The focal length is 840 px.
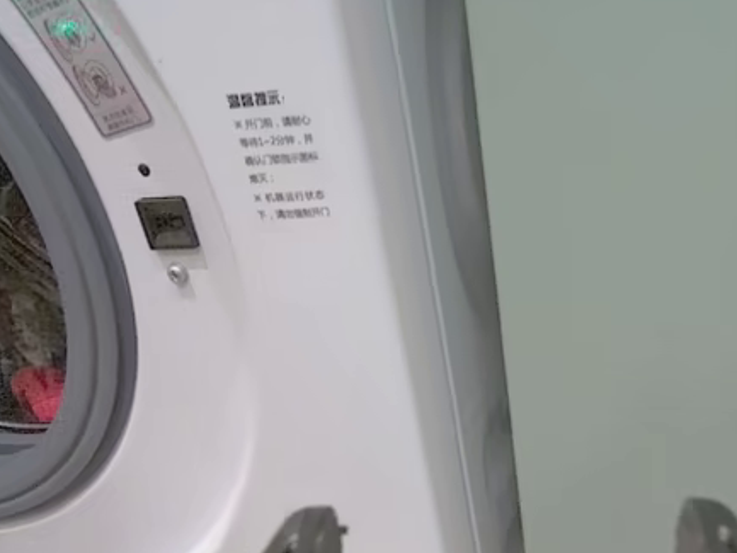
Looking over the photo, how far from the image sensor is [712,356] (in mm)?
312

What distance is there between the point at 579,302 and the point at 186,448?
0.22 m

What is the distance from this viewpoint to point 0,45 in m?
0.36

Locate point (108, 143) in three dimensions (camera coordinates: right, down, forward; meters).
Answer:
(-0.102, -0.051, 0.362)

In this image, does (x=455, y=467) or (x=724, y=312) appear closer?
(x=724, y=312)

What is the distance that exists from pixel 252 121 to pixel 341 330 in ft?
0.29

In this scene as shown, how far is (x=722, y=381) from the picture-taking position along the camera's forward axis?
315 mm

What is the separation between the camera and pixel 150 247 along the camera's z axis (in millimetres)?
376

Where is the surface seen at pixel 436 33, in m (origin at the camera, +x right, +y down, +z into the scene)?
(0.025, -0.082, 0.299)

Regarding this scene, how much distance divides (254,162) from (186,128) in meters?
0.03

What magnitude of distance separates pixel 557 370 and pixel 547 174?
0.08 m

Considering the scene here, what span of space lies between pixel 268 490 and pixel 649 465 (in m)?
0.18

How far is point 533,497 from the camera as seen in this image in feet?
1.20

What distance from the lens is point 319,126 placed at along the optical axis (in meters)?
0.31

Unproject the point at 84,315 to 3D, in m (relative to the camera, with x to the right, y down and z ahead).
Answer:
(-0.127, 0.020, 0.402)

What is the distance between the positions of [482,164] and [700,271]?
0.09 m

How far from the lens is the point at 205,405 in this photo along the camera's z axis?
41.1 cm

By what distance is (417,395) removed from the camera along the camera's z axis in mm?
354

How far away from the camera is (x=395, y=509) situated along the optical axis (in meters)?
0.38
